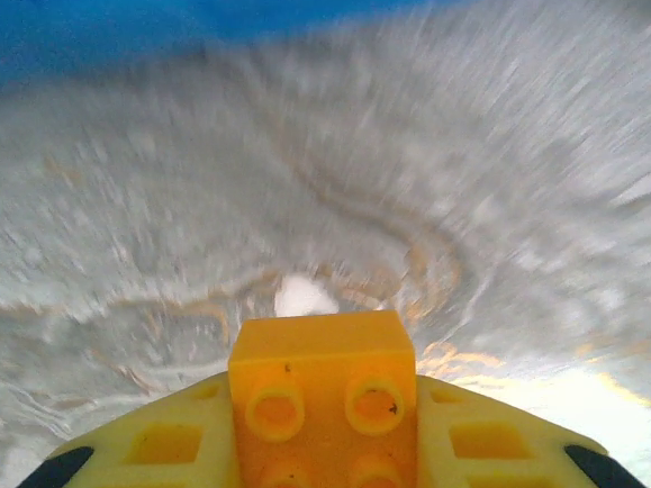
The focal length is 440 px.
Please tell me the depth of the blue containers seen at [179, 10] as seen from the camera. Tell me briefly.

Approximately 98 millimetres.

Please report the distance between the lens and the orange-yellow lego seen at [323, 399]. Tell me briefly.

It's about 75 millimetres away.

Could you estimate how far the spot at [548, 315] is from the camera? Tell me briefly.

Estimated at 151 millimetres.

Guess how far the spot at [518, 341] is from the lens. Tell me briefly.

Looks like 152 millimetres.

